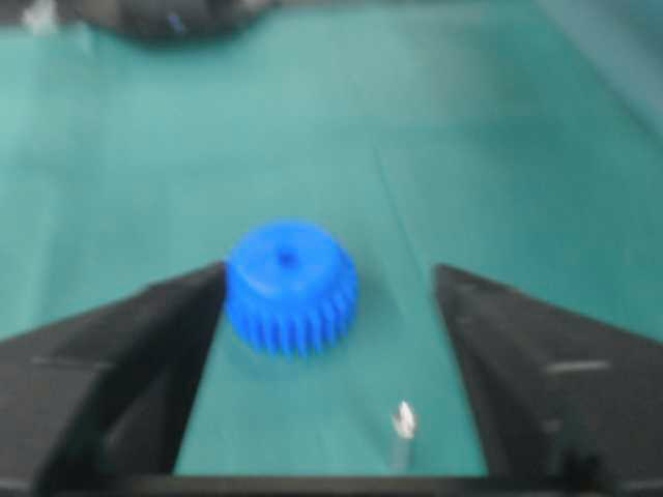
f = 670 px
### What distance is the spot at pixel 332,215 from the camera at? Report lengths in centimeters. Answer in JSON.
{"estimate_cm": 47.7}

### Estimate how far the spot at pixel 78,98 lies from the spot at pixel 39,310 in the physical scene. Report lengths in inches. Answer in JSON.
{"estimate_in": 9.6}

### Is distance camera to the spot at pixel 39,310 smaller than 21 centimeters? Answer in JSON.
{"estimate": false}

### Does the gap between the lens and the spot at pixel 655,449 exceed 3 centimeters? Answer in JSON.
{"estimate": true}

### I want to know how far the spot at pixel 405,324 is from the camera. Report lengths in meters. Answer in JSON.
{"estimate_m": 0.404}

